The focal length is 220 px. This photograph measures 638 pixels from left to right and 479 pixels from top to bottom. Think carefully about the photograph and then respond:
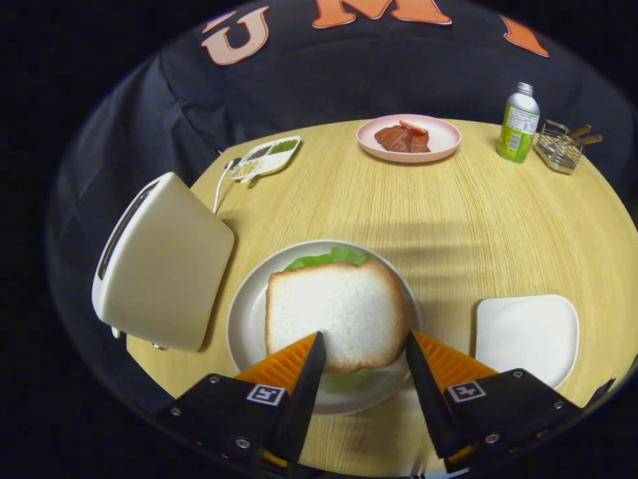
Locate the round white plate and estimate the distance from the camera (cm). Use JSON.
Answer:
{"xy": [245, 319], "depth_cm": 22.2}

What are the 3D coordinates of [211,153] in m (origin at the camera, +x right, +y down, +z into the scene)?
(-0.530, -0.456, 0.859)

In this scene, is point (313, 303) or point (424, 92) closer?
point (313, 303)

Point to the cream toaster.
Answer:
(163, 263)

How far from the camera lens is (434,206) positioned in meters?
0.262

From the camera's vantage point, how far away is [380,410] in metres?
0.133

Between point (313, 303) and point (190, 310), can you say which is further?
point (190, 310)

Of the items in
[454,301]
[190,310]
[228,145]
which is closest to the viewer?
[454,301]

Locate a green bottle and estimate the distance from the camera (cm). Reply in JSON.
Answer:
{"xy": [518, 124], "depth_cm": 19.4}

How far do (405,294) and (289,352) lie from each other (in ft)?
0.378

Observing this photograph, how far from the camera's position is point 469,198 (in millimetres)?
250

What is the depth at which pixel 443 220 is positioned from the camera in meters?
0.243

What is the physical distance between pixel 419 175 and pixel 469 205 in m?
0.104

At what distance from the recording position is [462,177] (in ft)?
0.917

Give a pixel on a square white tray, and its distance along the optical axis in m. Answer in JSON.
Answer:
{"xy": [526, 334], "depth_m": 0.119}

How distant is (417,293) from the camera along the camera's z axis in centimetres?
20.0

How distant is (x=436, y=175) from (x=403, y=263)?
191 millimetres

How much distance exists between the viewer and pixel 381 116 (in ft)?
1.848

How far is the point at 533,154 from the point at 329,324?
1.780 ft

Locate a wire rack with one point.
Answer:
(561, 147)

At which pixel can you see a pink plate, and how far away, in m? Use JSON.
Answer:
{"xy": [442, 142], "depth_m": 0.344}

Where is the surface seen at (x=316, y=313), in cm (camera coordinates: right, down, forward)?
(-0.3, 6.2, 15.2)

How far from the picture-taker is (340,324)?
0.466 feet
